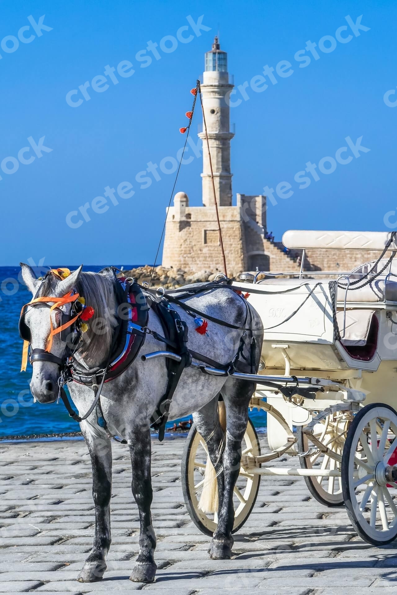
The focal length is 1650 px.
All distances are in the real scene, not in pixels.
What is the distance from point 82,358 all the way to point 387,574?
2.05m

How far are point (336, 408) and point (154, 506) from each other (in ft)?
7.80

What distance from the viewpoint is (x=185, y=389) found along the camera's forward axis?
977 cm

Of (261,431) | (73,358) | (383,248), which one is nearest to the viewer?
(73,358)

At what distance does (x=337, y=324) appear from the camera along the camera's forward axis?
36.6 feet

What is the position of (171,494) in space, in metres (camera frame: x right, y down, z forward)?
(-0.22, 1.60, 13.38)

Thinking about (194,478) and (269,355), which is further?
(194,478)

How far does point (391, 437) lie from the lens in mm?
18591

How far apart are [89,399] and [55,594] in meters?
1.15

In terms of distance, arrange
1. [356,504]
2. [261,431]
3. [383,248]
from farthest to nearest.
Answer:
1. [261,431]
2. [383,248]
3. [356,504]

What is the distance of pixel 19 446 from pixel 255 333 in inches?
304

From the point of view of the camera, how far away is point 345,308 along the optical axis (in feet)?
39.5

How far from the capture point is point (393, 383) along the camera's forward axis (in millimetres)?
12091

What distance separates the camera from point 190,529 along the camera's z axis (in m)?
11.4

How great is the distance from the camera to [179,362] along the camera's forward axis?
370 inches

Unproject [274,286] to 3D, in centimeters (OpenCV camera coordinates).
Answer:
(55, -8, 1194)

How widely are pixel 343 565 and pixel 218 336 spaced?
69.7 inches

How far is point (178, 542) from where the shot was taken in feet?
35.1

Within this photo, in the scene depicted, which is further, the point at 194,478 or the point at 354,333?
the point at 194,478

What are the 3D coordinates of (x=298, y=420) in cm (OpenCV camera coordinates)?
(70, 86, 1154)

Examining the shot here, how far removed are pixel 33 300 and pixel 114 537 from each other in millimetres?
3091

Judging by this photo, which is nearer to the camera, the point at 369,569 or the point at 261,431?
the point at 369,569

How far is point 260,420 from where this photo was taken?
30.2m
